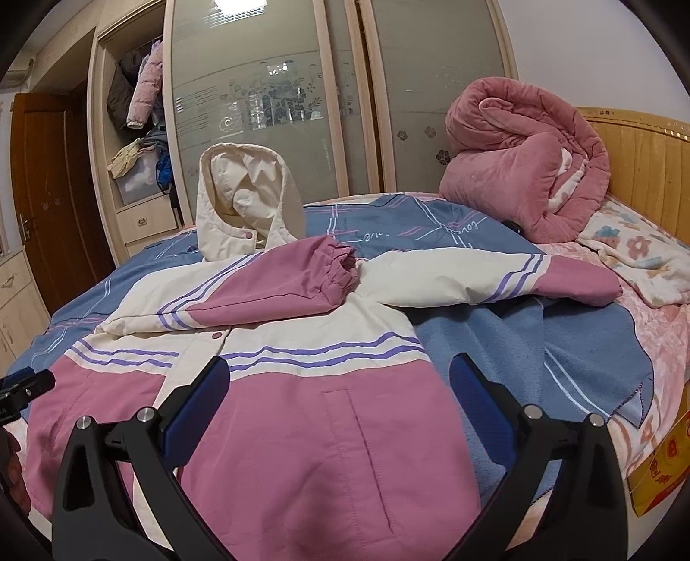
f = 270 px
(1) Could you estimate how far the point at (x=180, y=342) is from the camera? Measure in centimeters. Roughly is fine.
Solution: about 31 cm
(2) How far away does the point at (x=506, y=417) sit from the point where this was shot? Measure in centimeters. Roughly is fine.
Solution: about 6 cm
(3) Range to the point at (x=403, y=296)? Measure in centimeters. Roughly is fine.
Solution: about 31 cm
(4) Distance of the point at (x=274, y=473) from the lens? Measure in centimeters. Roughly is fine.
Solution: about 16 cm
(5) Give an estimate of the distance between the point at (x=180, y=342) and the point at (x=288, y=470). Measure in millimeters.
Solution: about 239 mm
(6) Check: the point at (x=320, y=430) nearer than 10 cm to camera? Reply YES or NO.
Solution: NO
